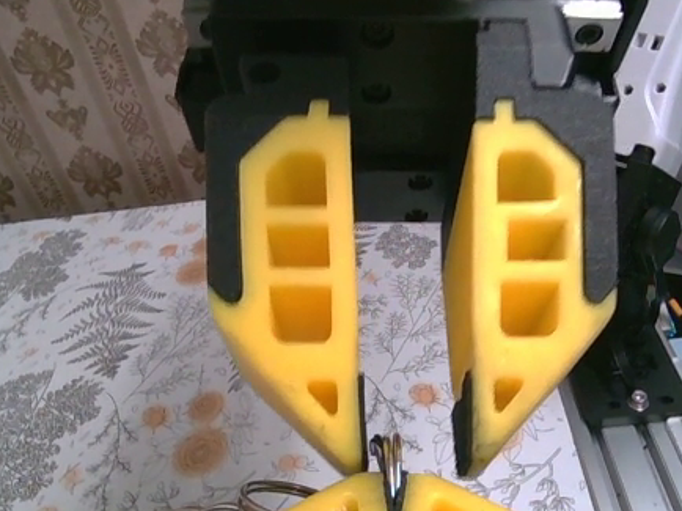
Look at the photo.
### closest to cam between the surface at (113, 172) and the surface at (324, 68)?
The surface at (324, 68).

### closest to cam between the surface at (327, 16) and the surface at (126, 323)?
The surface at (327, 16).

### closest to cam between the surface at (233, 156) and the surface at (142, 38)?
The surface at (233, 156).

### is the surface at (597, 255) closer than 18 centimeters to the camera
Yes.

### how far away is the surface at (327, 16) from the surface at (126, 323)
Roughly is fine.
49 centimeters.

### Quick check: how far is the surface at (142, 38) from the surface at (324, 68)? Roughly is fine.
61 centimeters.

